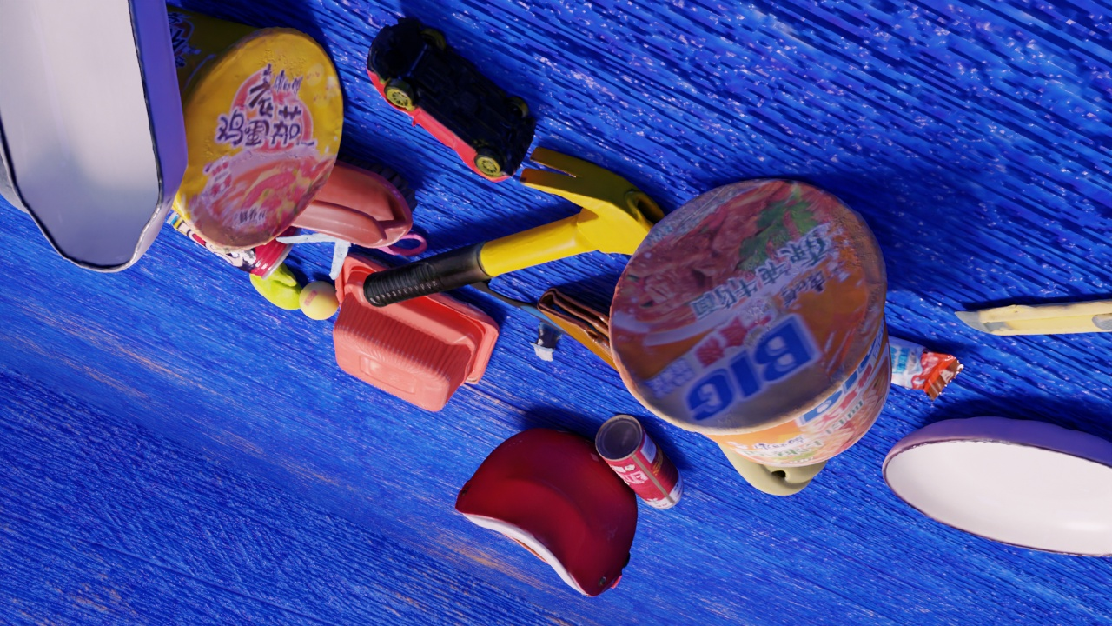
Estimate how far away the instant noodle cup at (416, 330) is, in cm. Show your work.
Opposite edges: (335, 285), (490, 356)
True size ≈ 16.8 cm
Apparent size = √((490 − 335)² + (356 − 285)²) = 170 px
Focal length ≈ 800 px
Distance = focal length × true size / apparent size = 800 × 16.8 / 170 = 79.1 cm
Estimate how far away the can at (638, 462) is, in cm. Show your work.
Opposite edges: (605, 422), (676, 503)
True size ≈ 11.7 cm
Apparent size = √((676 − 605)² + (503 − 422)²) = 108 px
Distance = focal length × true size / apparent size = 800 × 11.7 / 108 = 86.7 cm
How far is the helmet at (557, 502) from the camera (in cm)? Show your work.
Opposite edges: (482, 462), (629, 559)
True size ≈ 20.7 cm
Apparent size = √((629 − 482)² + (559 − 462)²) = 176 px
Distance = focal length × true size / apparent size = 800 × 20.7 / 176 = 94.1 cm
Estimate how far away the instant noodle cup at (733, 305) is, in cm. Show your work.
Opposite edges: (756, 179), (758, 464)
True size ≈ 16.5 cm
Apparent size = √((758 − 756)² + (464 − 179)²) = 285 px
Distance = focal length × true size / apparent size = 800 × 16.5 / 285 = 46.3 cm
